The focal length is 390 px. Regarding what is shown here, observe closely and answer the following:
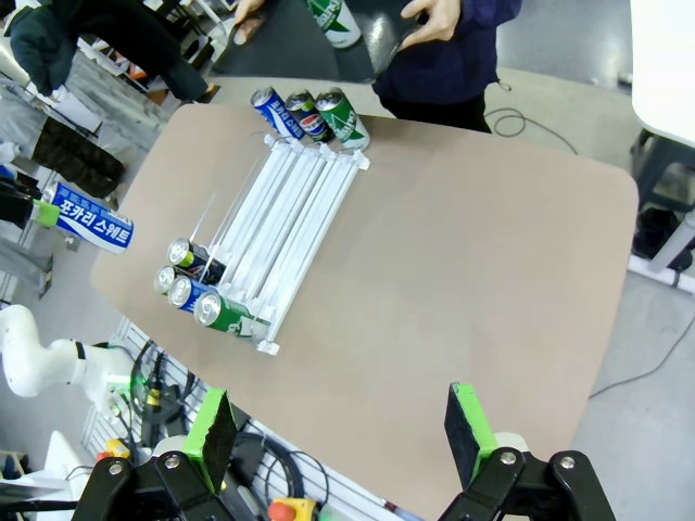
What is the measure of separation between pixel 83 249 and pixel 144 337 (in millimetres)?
2399

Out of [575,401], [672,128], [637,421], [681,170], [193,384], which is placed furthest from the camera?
[681,170]

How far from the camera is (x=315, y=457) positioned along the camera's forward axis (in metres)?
0.562

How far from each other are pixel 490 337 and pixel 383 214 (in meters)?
0.264

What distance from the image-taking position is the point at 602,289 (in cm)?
47.6

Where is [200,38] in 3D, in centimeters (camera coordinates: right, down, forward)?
(-121.5, -191.5, 269.0)

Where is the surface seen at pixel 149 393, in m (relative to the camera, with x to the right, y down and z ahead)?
(-0.508, 0.310, 0.888)

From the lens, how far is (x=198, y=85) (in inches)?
93.78

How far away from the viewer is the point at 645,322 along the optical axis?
44.99 inches

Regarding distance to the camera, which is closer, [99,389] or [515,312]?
[515,312]

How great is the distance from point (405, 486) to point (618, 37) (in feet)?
7.541

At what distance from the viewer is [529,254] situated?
535mm

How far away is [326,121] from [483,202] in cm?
29.4

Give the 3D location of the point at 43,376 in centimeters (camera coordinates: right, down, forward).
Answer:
(-71.7, 24.6, 71.1)

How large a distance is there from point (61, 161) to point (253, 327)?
2.363 meters

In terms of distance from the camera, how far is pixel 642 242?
3.885ft

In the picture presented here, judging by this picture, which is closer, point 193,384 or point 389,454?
point 389,454

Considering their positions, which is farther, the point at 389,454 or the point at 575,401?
the point at 389,454

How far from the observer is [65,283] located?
2707 mm

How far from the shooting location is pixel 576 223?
518mm

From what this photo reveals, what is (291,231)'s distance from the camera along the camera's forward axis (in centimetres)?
70.7

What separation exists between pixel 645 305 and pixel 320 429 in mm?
1282

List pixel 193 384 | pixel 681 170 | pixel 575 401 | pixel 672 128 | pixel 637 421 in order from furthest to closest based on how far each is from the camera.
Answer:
pixel 681 170 > pixel 637 421 > pixel 193 384 > pixel 672 128 > pixel 575 401
